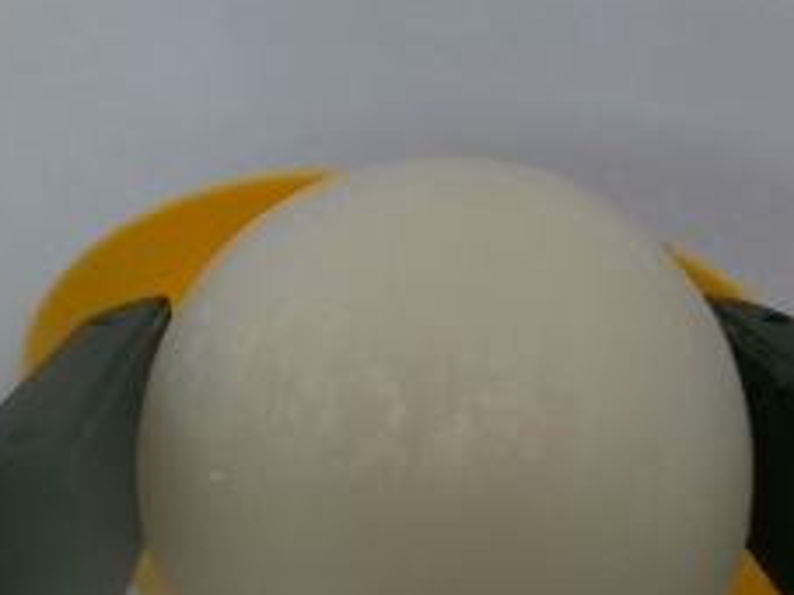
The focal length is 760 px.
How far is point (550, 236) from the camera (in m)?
0.074
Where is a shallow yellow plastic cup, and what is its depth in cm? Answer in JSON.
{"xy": [145, 260], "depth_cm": 12.9}
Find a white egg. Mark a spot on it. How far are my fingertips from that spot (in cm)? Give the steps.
Where the fingertips would meet: pixel (422, 341), depth ≈ 11.2 cm
White egg: pixel (442, 456), depth ≈ 6.4 cm
Ahead = object depth − fingertip depth = 6.4 − 11.2 = -4.8 cm
Right of the fingertips ≈ -0.2 cm
Down from the fingertips ≈ 0.7 cm
Distance = √(ahead² + right² + down²) = √((-4.8)² + (-0.2)² + 0.7²) = 4.9 cm
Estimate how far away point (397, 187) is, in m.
0.078
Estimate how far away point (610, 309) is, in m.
0.071
